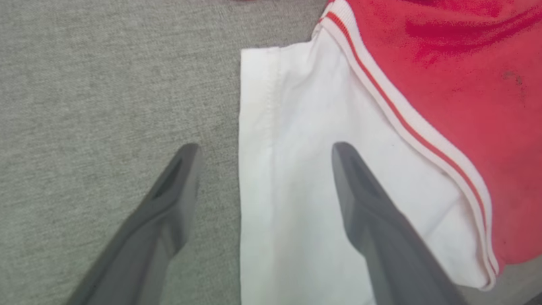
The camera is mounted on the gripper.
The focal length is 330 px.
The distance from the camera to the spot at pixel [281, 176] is 14.8 centimetres.
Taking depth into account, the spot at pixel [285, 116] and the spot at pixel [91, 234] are 9.2 centimetres apart.
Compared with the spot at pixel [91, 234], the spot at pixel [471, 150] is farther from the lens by 3.8 centimetres.
